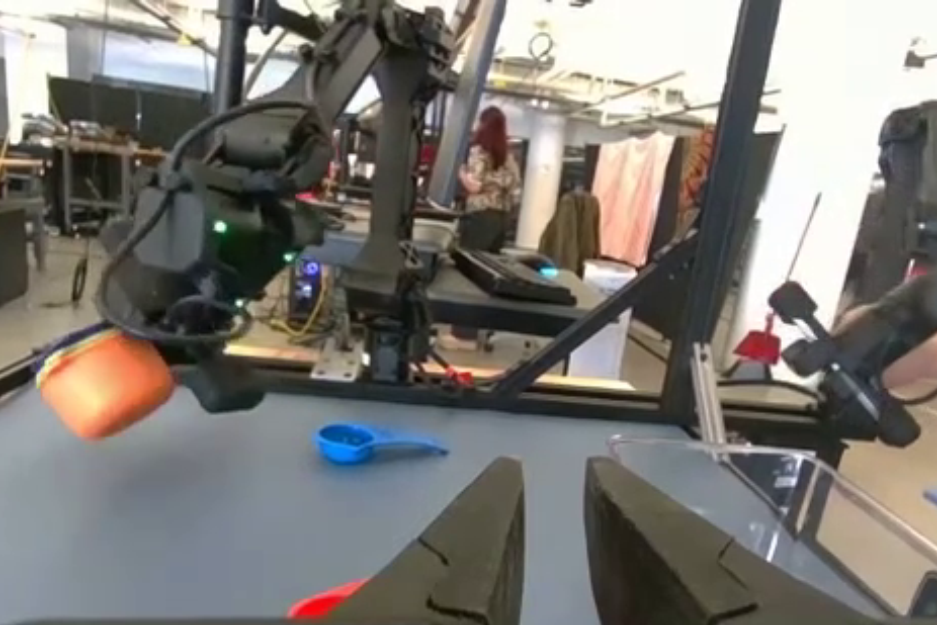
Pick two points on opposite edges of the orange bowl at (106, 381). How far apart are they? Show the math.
Actual size ≈ 6.5 cm
Opposite edges: (81, 342), (129, 425)
Size in pixels = √((129 - 81)² + (425 - 342)²) = 96 px
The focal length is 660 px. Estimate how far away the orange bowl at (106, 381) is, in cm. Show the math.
Distance = focal length × actual size / size in pixels = 660 × 6.5 / 96 = 44.7 cm
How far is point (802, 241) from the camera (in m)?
3.879
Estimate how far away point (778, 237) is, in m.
3.916
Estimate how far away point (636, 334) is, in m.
1.068
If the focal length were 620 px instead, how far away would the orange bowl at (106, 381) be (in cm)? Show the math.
Distance = focal length × actual size / size in pixels = 620 × 6.5 / 96 = 42.0 cm
